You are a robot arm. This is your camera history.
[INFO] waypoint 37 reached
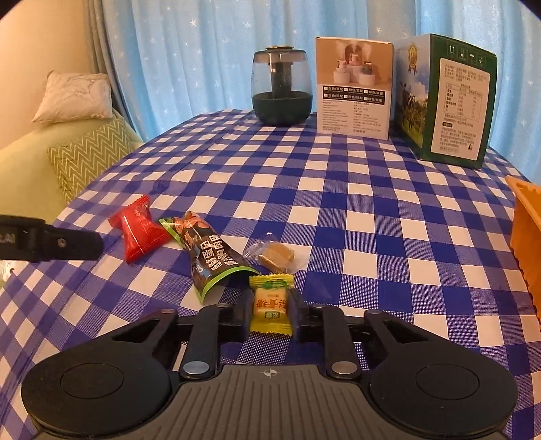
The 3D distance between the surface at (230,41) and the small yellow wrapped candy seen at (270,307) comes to 0.896 m.
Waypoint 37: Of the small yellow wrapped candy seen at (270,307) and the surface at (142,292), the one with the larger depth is the surface at (142,292).
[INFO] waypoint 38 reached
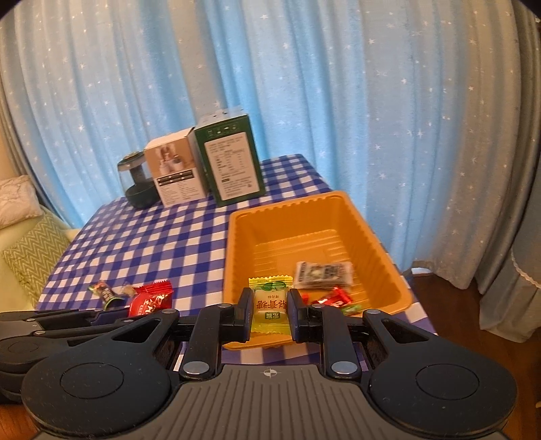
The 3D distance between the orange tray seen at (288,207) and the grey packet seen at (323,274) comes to 0.151 m.
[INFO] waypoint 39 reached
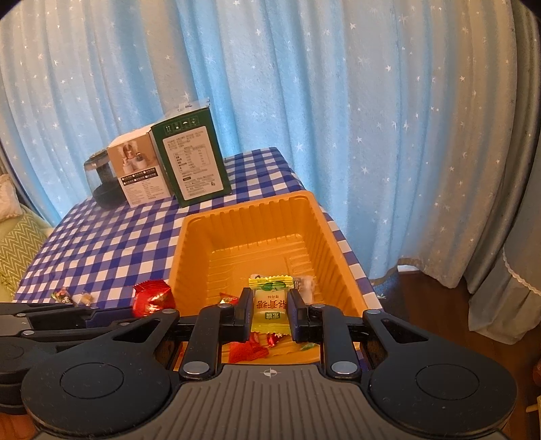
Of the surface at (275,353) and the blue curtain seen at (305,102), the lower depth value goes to the surface at (275,353).
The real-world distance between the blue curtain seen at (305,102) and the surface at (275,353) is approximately 0.743 m.
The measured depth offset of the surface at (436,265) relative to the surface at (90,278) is 0.648 m.
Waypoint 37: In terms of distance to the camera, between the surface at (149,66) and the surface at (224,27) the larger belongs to the surface at (149,66).
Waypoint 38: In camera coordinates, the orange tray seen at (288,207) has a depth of 0.453 m.
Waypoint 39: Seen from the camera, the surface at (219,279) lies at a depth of 0.375 m.
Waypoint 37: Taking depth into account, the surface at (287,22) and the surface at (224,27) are 0.246 m apart.
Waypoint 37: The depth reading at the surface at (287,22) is 0.547 m.
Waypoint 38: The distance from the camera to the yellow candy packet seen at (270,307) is 0.135 m.
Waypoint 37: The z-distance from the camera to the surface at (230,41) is 0.676 m.
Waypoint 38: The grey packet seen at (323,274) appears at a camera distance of 0.356 m.
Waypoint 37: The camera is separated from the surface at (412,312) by 0.153 m.
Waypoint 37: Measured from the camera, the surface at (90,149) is 0.862 m away.
